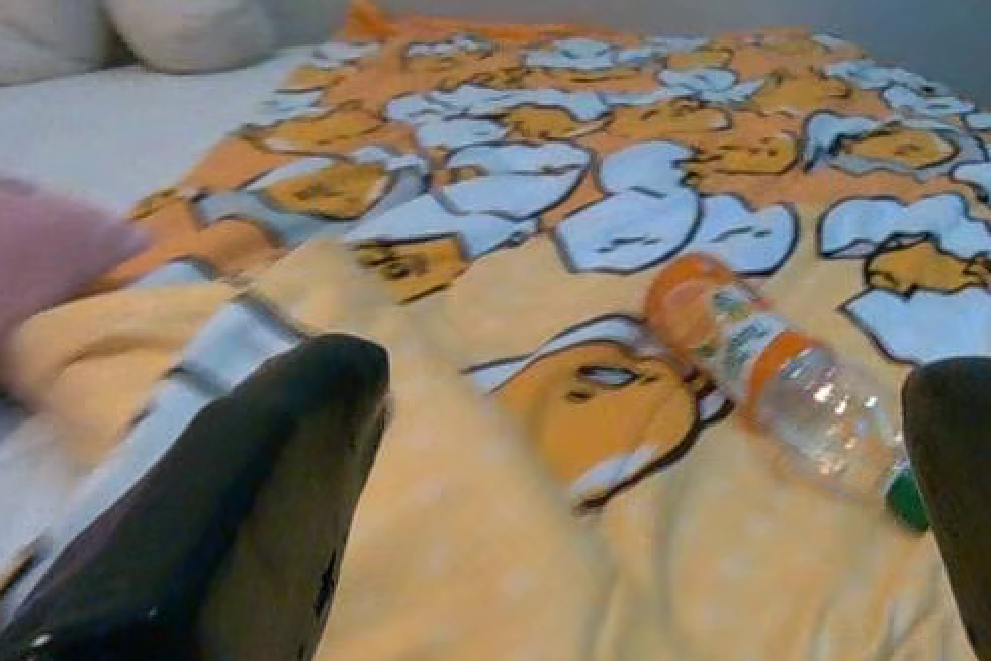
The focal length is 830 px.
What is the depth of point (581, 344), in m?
0.443
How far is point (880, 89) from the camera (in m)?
0.937
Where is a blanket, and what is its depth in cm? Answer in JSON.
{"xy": [599, 597], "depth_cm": 26.4}
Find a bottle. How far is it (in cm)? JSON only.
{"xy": [820, 405], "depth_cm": 39.6}
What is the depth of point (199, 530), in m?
0.062
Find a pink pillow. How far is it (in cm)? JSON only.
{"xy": [11, 249], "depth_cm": 43.9}
